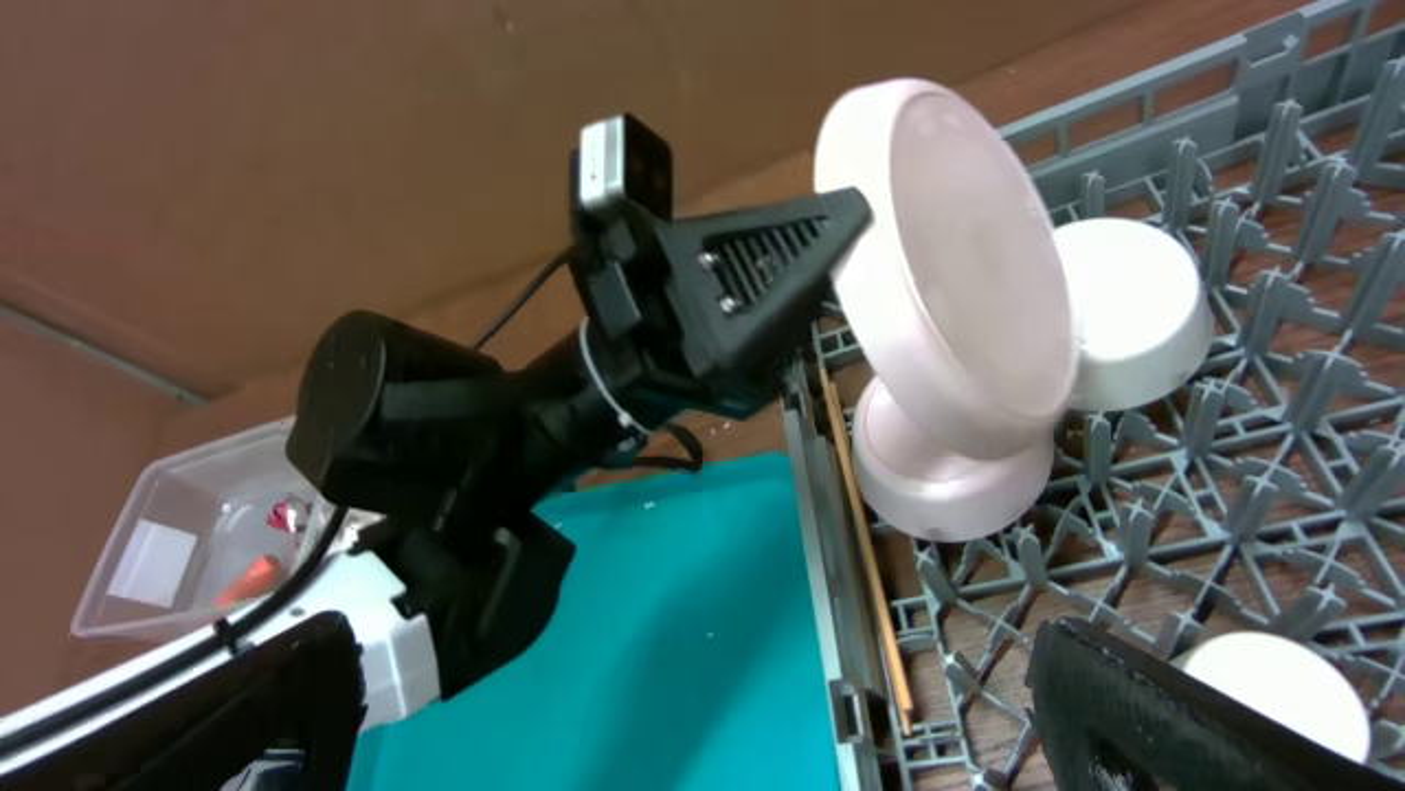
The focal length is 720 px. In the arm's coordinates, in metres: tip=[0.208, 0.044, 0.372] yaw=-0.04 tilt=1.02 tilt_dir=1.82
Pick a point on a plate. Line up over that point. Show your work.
Plate: at (956, 244)
Spot straight below the gripper: (985, 769)
Error right in the picture ≈ 0.044 m (as if seen from straight overhead; perspective puts the point's pixel left of the landing spot)
Error up in the picture ≈ 0.183 m
Picture right, in the arm's axes = (cos(yaw), sin(yaw)) = (cos(-0.04), sin(-0.04)) = (0.999, -0.040)
Picture up, in the arm's axes = (-sin(yaw), cos(yaw)) = (0.040, 0.999)
Move = error right × picture right + error up × picture up = 0.044 × (0.999, -0.040) + 0.183 × (0.040, 0.999) = (0.051, 0.181) m
New position = tip + move = (0.208, 0.044) + (0.051, 0.181) = (0.259, 0.225) m
Length of the move = √(0.051² + 0.181²) = 0.188 m
Already lined up (within 0.02 m)? 0.188 ≥ 0.02, so no
